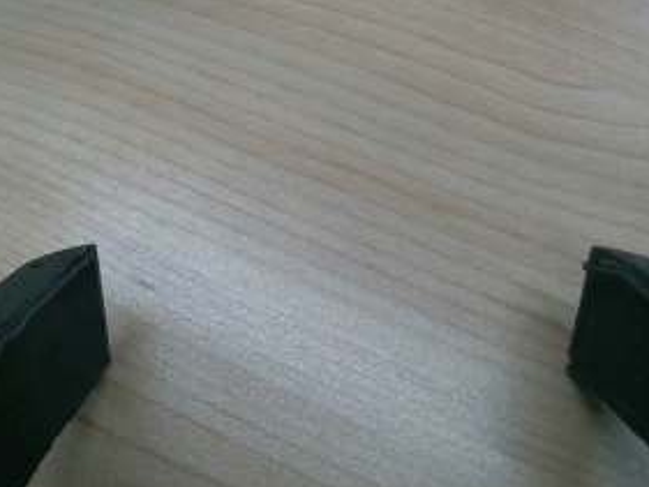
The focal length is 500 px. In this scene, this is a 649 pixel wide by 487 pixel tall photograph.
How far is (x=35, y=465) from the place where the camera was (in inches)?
2.56

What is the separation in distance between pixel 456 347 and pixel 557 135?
0.198 feet

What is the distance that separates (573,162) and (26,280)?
11.5cm

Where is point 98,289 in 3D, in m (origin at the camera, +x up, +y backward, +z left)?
(-0.008, -0.080, 0.037)

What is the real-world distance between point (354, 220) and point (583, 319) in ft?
0.157

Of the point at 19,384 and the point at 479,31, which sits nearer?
the point at 19,384

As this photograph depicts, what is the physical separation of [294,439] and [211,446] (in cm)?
1.5

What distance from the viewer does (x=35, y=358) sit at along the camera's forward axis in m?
0.064

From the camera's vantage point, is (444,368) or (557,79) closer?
(444,368)

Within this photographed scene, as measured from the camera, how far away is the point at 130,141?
117 mm

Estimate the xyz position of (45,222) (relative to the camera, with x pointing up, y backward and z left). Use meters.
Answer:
(0.005, -0.107, 0.062)

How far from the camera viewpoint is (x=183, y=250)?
105mm

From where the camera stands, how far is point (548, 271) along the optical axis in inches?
4.23

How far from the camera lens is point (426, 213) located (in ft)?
0.368

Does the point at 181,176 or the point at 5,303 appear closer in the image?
the point at 5,303

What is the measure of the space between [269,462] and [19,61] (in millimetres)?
119

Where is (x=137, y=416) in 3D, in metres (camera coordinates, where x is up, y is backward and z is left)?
(-0.032, -0.090, 0.034)

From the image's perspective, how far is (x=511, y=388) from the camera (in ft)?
0.317

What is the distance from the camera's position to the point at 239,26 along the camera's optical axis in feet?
0.444

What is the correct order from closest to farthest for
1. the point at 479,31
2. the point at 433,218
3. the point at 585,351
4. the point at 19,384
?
the point at 19,384 < the point at 585,351 < the point at 433,218 < the point at 479,31

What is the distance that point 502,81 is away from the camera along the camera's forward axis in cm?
13.0

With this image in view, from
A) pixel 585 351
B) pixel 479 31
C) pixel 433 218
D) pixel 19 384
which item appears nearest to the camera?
pixel 19 384

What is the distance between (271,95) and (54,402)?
0.086 meters
